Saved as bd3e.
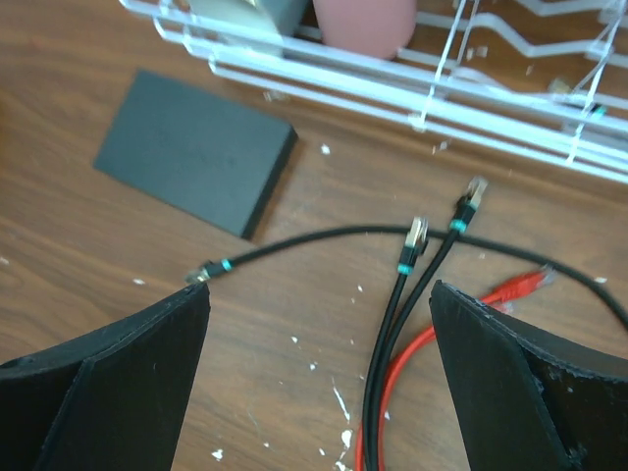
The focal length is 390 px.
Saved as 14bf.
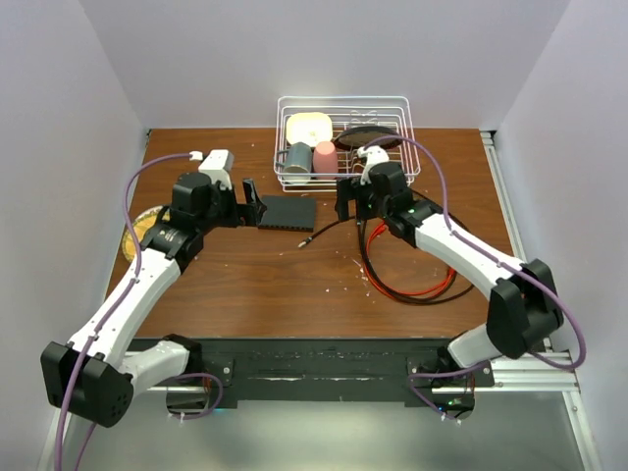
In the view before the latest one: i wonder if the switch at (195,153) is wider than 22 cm no
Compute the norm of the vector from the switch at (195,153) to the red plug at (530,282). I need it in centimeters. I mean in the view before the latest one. around 27.9 cm
